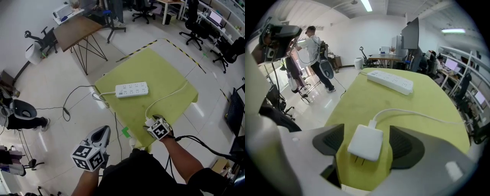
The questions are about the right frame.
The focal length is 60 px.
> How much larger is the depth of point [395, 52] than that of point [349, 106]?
1.669 metres.
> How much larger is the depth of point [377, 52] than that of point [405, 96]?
2.248 metres.
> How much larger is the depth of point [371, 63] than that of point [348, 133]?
2.450 metres.
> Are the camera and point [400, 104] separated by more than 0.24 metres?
No.
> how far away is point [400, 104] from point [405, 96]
0.050 metres.
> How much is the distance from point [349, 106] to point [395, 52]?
2.749 metres.
